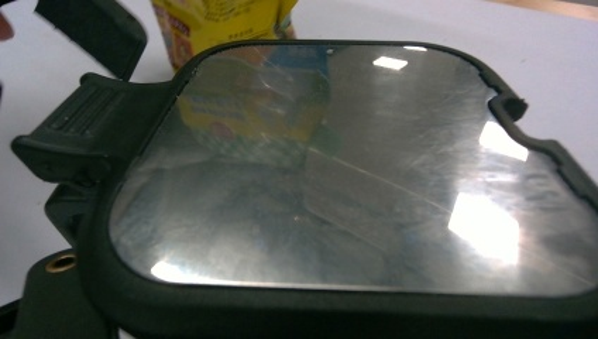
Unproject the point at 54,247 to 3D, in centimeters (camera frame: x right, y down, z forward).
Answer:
(-11.8, 3.8, 14.7)

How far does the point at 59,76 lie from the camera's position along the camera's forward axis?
9.27 inches

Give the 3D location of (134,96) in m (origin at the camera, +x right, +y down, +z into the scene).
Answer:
(-0.033, -0.015, 0.062)

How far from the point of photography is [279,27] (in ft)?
0.609

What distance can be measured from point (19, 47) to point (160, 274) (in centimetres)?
34.0

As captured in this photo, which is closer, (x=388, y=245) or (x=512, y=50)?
(x=388, y=245)

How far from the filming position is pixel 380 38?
0.822 feet

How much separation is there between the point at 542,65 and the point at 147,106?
0.869ft

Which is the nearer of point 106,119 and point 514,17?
point 106,119

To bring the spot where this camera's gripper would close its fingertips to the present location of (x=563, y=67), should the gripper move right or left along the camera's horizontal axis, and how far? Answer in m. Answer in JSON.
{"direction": "right", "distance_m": 0.178}

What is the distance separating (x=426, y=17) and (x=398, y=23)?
0.089 feet

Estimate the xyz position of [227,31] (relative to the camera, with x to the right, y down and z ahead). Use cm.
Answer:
(-4.0, -7.7, 17.2)

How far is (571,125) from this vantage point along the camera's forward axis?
180mm

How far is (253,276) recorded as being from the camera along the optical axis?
3.7 centimetres

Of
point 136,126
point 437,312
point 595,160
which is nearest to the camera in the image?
point 437,312

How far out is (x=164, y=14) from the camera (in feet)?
0.601

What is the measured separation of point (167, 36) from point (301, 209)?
0.637ft

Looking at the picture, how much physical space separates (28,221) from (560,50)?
1.188ft

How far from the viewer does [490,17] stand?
0.264 meters

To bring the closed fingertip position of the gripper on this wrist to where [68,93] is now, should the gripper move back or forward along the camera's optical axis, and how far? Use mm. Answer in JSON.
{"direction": "forward", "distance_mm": 110}

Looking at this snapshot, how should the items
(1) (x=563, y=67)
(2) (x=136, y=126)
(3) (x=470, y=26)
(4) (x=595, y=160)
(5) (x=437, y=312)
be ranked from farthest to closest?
(3) (x=470, y=26) > (1) (x=563, y=67) > (4) (x=595, y=160) > (2) (x=136, y=126) > (5) (x=437, y=312)

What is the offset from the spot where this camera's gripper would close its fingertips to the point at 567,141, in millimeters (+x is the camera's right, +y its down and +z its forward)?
(143, -22, 60)

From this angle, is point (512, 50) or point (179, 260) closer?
point (179, 260)

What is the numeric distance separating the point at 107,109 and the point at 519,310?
0.073 meters

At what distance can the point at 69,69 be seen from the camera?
9.49 inches

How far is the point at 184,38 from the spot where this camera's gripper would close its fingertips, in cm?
13.5

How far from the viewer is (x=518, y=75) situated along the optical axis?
0.211 metres
